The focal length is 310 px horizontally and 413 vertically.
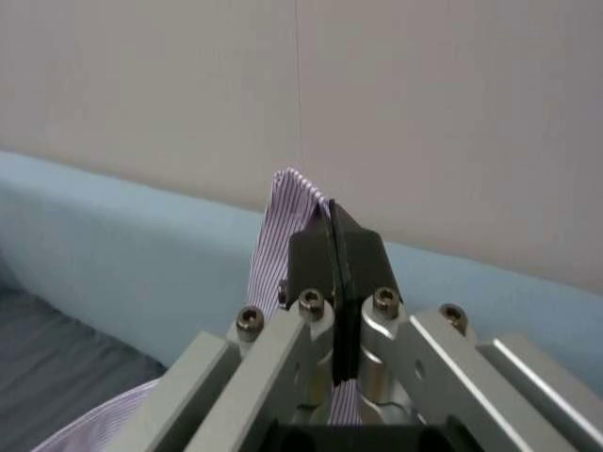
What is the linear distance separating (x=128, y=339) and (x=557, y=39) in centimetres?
108.3

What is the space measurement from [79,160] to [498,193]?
109.6 cm

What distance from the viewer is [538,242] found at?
509 millimetres

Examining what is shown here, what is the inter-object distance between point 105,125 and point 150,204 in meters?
0.25

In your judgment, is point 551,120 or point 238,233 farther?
point 238,233

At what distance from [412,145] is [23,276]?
4.159 ft

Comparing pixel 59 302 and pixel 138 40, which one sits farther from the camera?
pixel 59 302

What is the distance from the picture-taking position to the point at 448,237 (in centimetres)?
56.7

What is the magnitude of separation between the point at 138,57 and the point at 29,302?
80.1cm

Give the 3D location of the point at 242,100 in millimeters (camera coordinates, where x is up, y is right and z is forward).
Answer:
(199, -116, 632)

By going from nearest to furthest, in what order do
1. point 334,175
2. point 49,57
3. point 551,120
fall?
point 551,120 < point 334,175 < point 49,57

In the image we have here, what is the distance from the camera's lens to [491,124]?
0.47 meters

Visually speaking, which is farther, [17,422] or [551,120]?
[17,422]

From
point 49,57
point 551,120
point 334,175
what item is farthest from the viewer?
point 49,57

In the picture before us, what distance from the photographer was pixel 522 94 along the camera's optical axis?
443mm

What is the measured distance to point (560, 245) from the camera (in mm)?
498

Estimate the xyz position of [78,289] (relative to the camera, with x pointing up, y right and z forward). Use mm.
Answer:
(-139, -672, 926)

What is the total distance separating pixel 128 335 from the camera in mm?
900

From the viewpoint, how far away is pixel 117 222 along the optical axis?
0.76 metres

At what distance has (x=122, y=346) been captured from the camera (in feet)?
2.96

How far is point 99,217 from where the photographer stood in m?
0.78

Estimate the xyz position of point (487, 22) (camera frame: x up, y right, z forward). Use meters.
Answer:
(0.219, 0.266, 0.428)

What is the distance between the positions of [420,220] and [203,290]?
1.564ft
